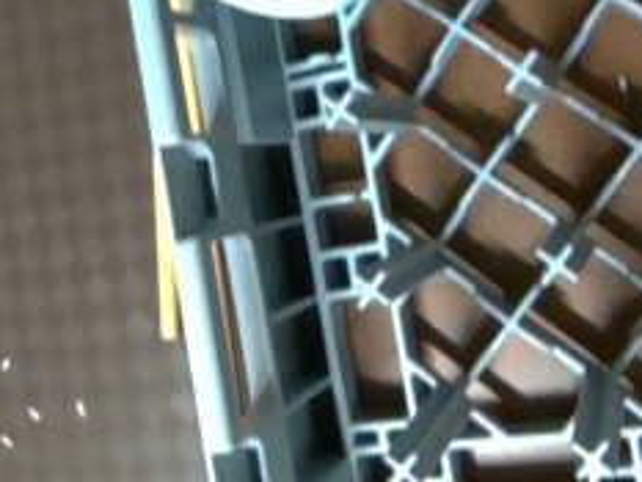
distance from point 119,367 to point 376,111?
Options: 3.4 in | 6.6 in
6.6 in

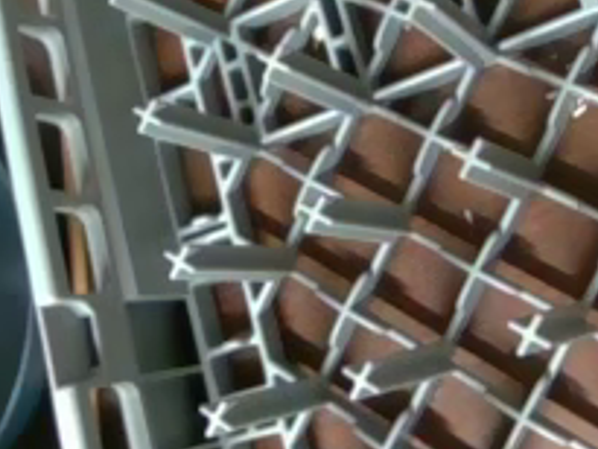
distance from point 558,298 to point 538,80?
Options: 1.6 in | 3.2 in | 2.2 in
3.2 in

